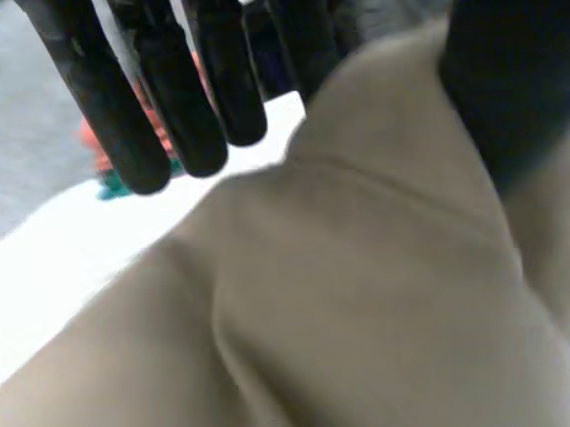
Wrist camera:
- What's the spatial distance between the surface at (10, 104) and the surface at (78, 168)?
- Approximately 5.8 inches.
- Given 40 inches, is the surface at (10, 104) nearer the camera than that?
- Yes.
- The surface at (78, 168): less than 70 inches from camera?
- Yes.
- Please verify whether the lens is less than 68 inches from the surface at (9, 88).
- Yes.
- What's the z-distance of the surface at (37, 104) from the camera?
- Approximately 29.8 inches.
